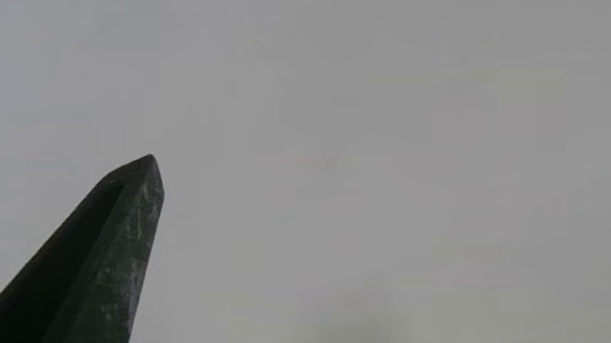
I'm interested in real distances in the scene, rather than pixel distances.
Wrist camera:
### The point at 603,73 from the point at 375,58, distance?
4.2 inches.

### What depth would a depth sensor at the camera report for the point at 540,19?
13.1 inches.

### i need the depth for the point at 603,73
12.1 inches.

### What is the depth value of the point at 292,192?
11.5 inches.

### the point at 379,228 further than 7 inches from cam
Reply YES or NO.
YES.

